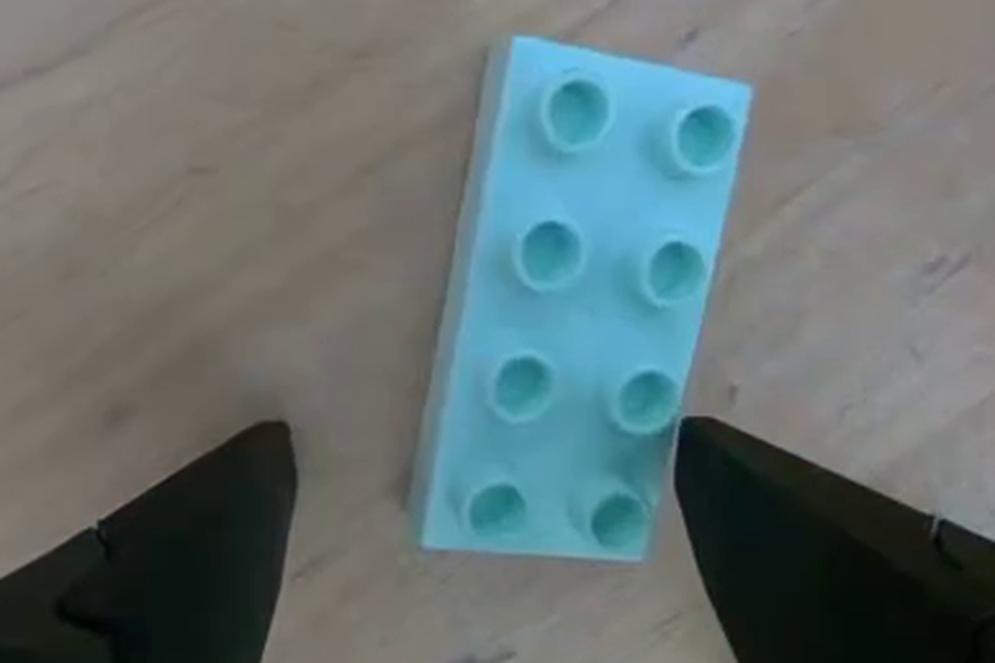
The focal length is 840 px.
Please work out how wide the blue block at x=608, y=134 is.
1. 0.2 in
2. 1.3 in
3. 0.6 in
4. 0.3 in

2

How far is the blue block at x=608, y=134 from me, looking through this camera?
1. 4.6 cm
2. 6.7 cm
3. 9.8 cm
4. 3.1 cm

3

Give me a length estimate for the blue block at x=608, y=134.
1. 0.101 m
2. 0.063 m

2

